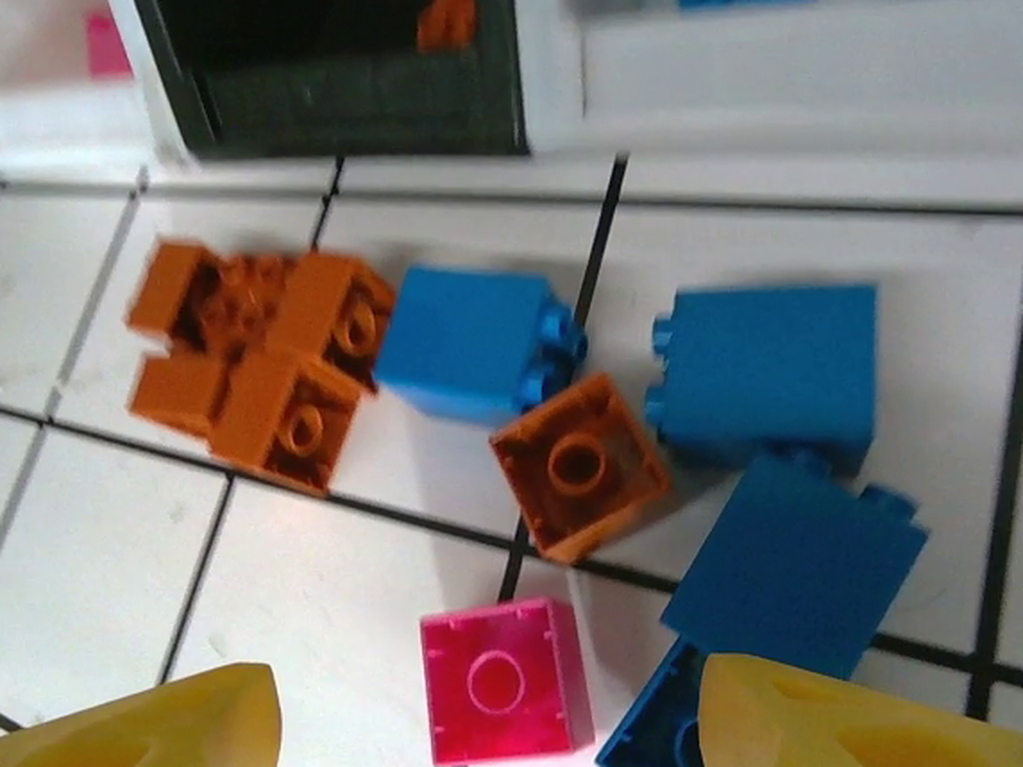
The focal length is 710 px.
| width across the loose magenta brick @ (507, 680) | 1.4 inches |
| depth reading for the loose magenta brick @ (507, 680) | 5.9 inches |
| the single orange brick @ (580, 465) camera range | 6.4 inches |
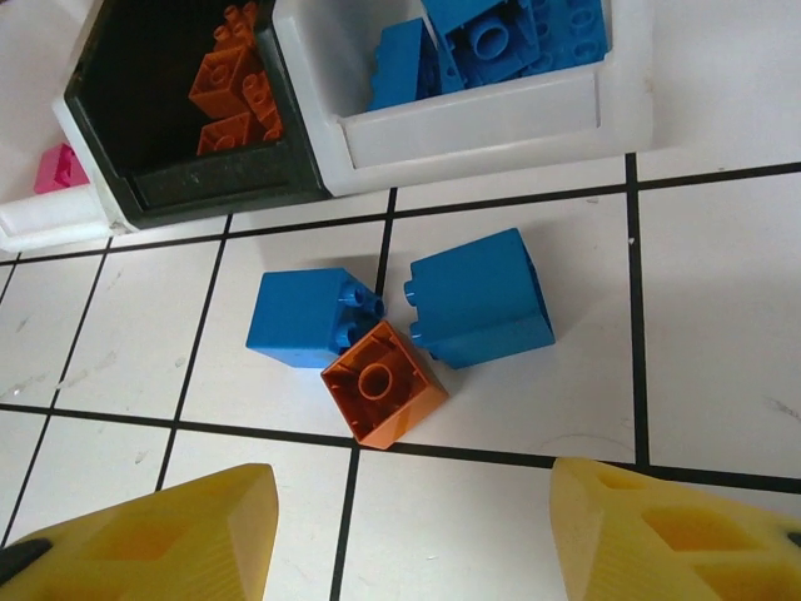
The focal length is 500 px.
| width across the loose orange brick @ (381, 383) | 1.3 inches |
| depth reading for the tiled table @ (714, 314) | 6.1 inches |
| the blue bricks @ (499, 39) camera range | 7.0 inches |
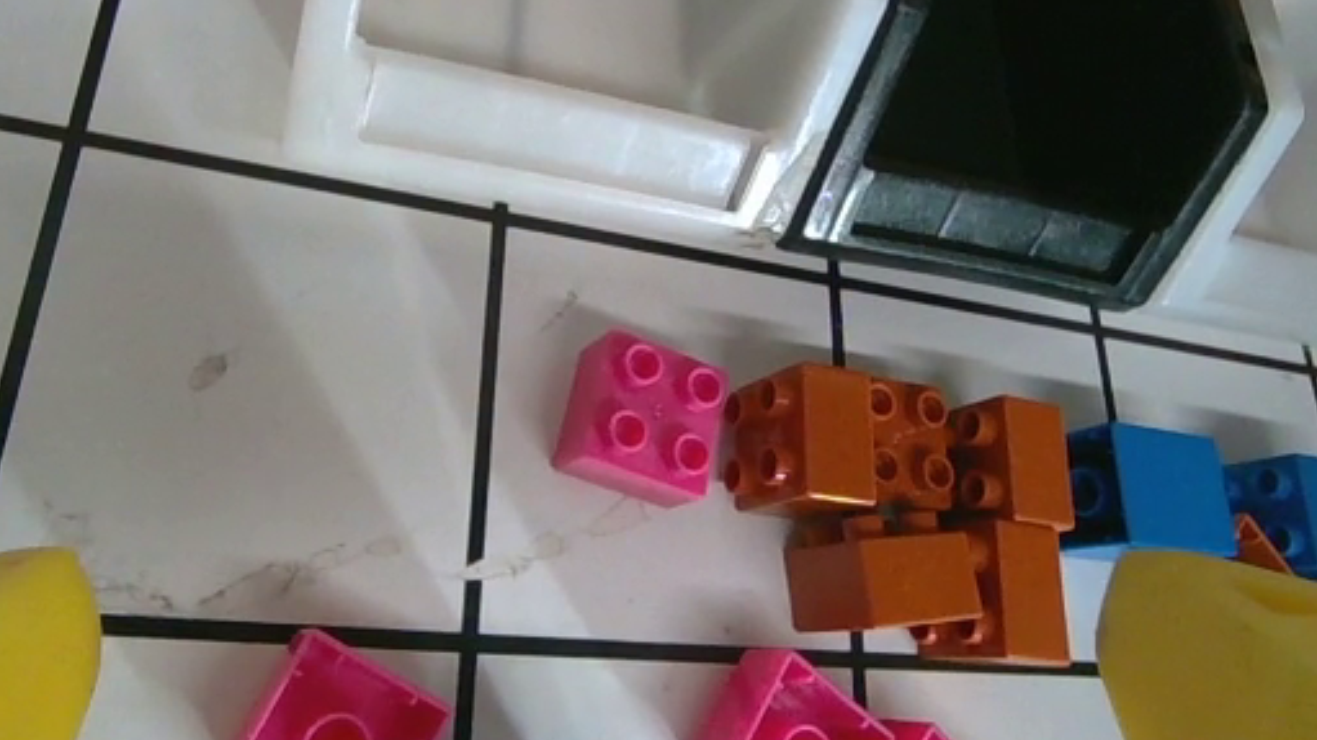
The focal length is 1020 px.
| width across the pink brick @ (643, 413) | 1.4 inches |
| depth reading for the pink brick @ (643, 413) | 9.1 inches |
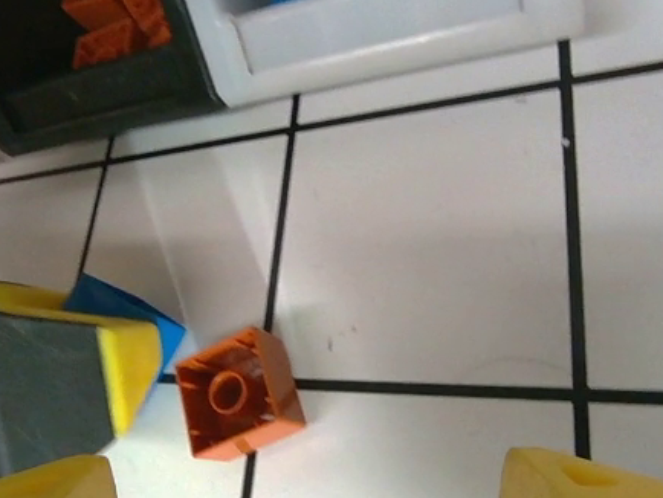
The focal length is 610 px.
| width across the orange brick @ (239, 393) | 1.4 inches |
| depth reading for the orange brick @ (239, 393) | 7.5 inches |
